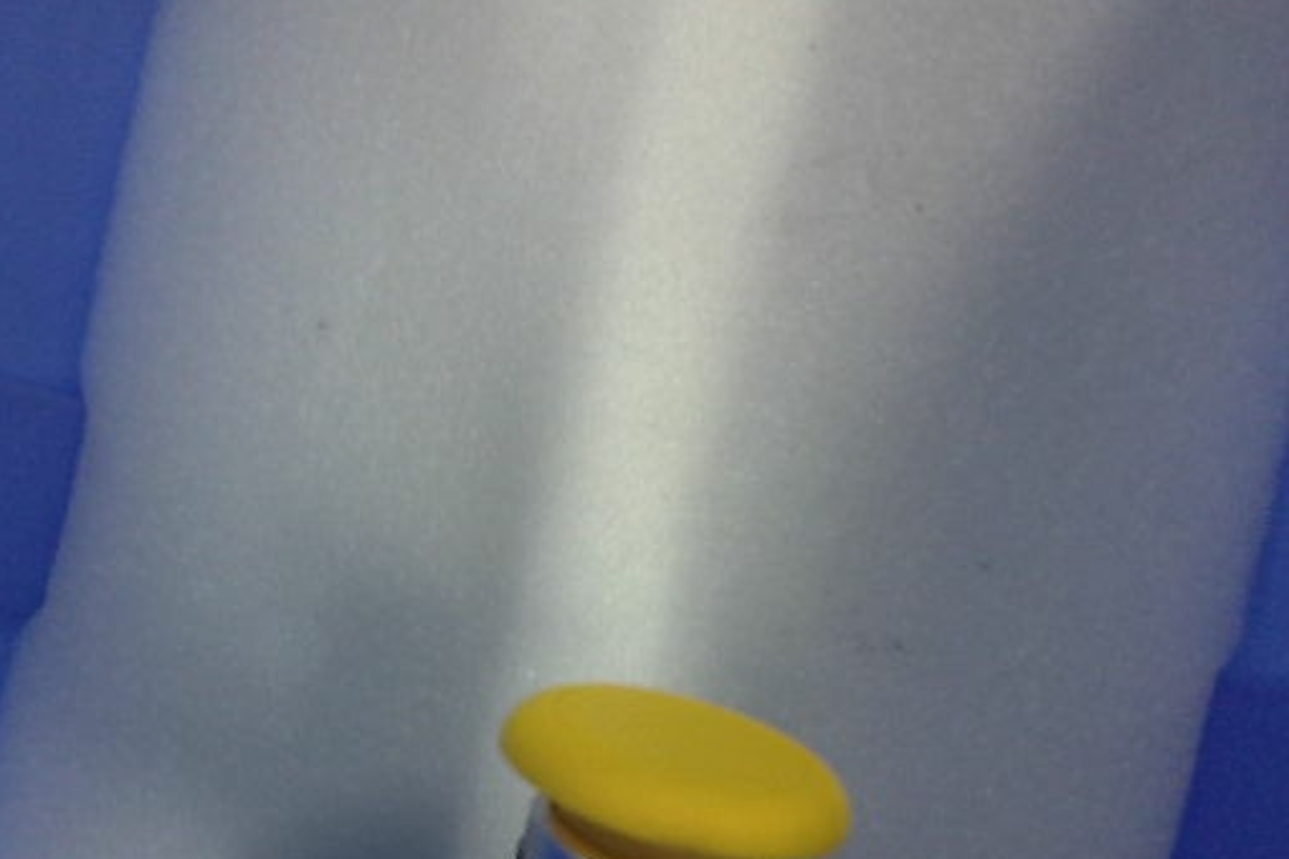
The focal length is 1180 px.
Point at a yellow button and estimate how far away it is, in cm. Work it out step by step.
Pixel: (679, 786)
Edges: (502, 735), (845, 833)
Apparent size = sqrt((845 - 502)^2 + (833 - 735)^2) = 357 px
Actual size: about 4.3 cm
Distance = focal length * actual size / apparent size = 1180 * 4.3 / 357 = 14.2 cm
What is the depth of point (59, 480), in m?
0.17
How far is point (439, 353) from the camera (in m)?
0.18
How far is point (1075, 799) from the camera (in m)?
0.17
